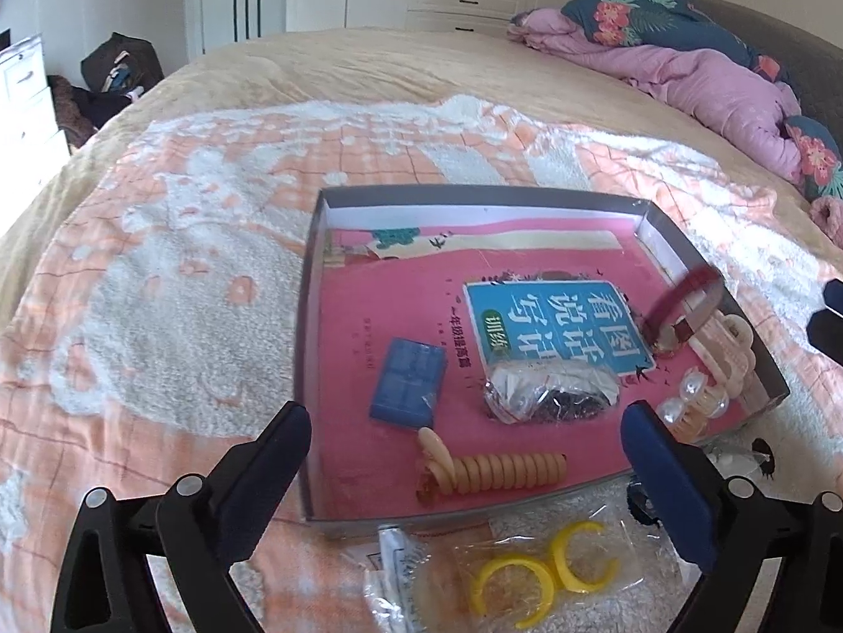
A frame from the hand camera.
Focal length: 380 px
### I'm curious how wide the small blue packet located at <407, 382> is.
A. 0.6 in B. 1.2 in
B

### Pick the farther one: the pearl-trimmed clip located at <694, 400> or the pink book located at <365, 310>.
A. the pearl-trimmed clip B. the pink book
B

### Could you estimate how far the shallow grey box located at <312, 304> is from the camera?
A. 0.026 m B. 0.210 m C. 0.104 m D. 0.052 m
B

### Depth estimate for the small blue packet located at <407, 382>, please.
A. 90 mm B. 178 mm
B

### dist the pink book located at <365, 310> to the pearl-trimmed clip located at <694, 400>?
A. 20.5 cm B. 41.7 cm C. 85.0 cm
A

